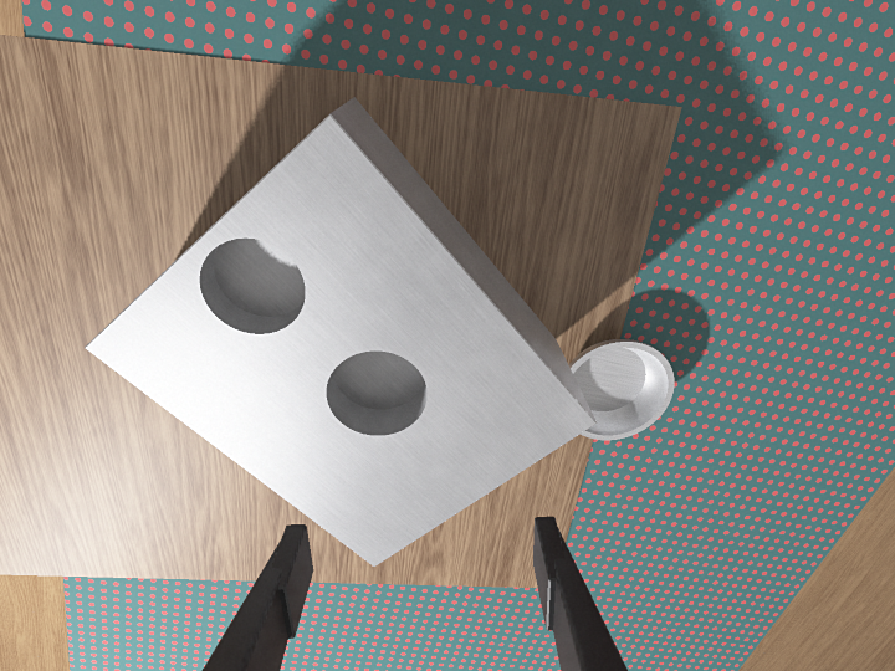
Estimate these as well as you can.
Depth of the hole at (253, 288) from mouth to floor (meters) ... 0.016 metres
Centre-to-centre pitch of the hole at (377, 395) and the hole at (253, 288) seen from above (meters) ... 0.064 metres
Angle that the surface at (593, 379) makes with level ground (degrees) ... 0 degrees
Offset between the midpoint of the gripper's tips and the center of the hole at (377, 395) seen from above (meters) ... 0.018 metres
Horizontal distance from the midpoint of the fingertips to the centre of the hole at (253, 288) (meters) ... 0.078 metres
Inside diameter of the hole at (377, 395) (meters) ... 0.041 metres
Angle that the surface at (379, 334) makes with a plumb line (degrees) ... 90 degrees
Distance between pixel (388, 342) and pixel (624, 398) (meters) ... 0.170 metres
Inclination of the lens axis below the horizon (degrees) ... 63 degrees
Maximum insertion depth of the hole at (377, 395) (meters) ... 0.020 metres
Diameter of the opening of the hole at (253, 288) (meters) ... 0.038 metres
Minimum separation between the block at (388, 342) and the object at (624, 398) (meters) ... 0.008 metres
